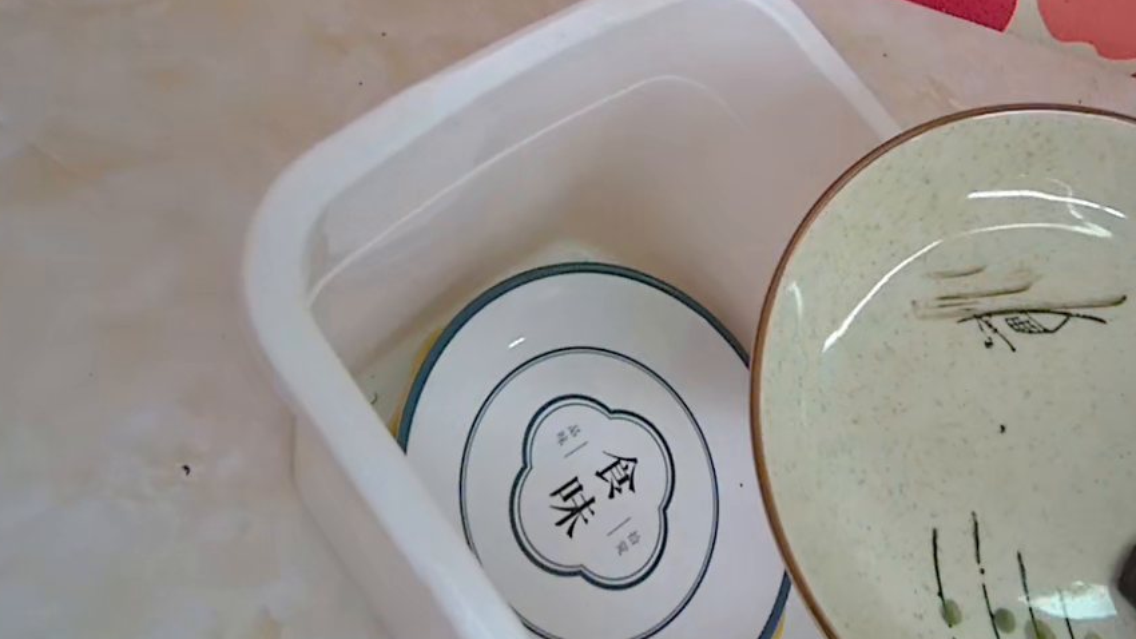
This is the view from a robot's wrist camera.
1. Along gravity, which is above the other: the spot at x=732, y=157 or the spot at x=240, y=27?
spot at x=732, y=157
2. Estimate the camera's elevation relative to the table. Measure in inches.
16
